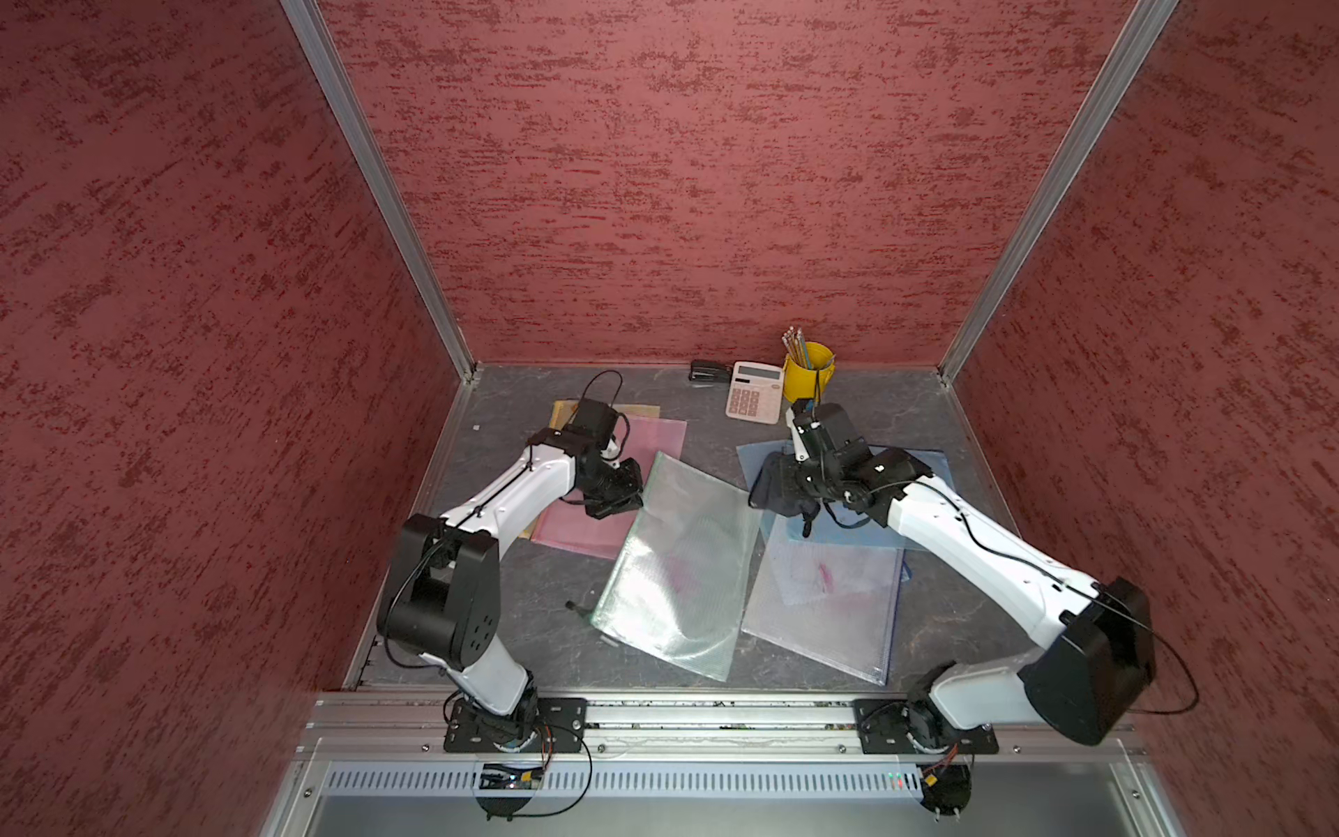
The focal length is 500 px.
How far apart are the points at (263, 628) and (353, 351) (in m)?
0.43
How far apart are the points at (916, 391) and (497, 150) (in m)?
1.01
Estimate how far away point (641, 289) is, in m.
1.08
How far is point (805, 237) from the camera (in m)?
0.99
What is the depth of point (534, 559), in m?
0.92
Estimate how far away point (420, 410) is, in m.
1.08
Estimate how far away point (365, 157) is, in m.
0.86
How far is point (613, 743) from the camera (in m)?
0.74
